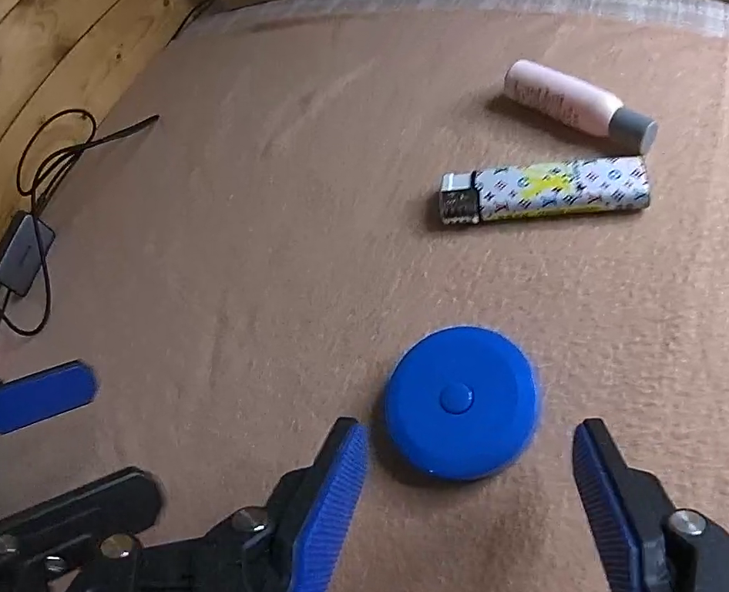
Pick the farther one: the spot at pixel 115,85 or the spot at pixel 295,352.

the spot at pixel 115,85

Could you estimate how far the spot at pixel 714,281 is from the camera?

approx. 134 mm

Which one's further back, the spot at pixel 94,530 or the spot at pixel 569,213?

the spot at pixel 569,213

